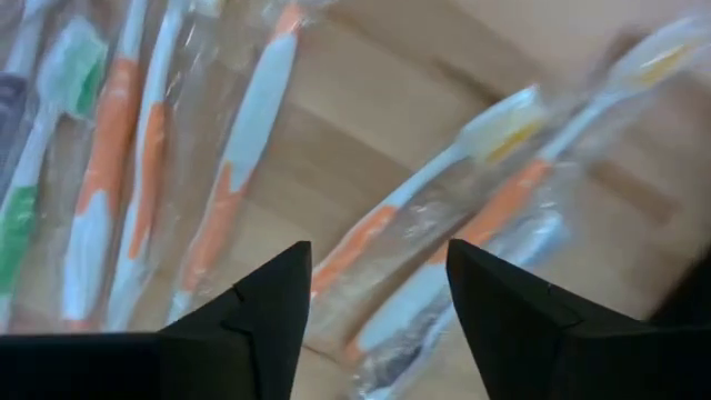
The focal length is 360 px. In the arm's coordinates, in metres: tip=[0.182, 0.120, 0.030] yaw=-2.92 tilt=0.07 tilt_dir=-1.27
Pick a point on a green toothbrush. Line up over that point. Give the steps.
Green toothbrush: pixel (70, 76)
Spot straight below the gripper: (380, 215)
Offset right in the picture ≈ -0.108 m
Offset up in the picture ≈ 0.054 m
Picture right, in the arm's axes = (cos(yaw), sin(yaw)) = (cos(-2.92), sin(-2.92)) = (-0.976, -0.220)
Picture up, in the arm's axes = (-sin(yaw), cos(yaw)) = (0.220, -0.976)
Move = offset right × picture right + offset up × picture up = -0.108 × (-0.976, -0.220) + 0.054 × (0.220, -0.976) = (0.117, -0.029) m
New position = tip + move = (0.182, 0.120) + (0.117, -0.029) = (0.299, 0.091) m
Length of the move = √(0.117² + (-0.029)²) = 0.121 m
Already lined up (within 0.02 m)? 0.121 ≥ 0.02, so no
